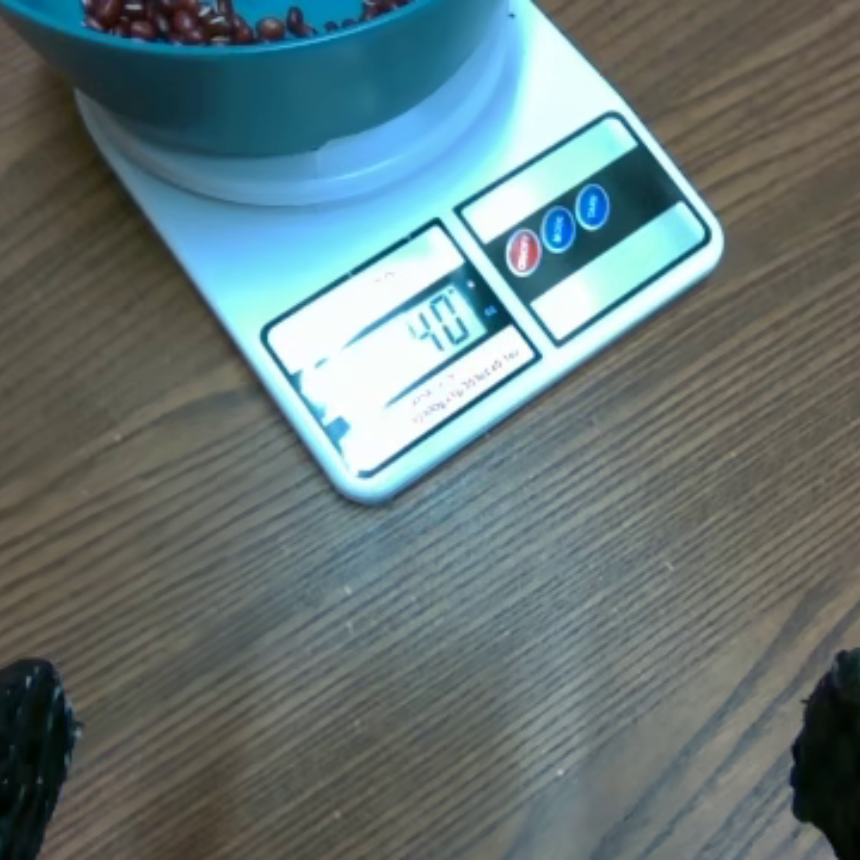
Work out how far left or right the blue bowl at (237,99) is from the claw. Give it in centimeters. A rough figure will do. left by 5
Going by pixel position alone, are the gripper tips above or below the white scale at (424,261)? Below
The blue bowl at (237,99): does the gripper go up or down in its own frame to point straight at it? up
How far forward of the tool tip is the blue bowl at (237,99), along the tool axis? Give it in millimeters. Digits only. 128
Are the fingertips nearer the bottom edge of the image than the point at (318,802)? No
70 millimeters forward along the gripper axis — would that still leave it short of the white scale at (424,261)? Yes
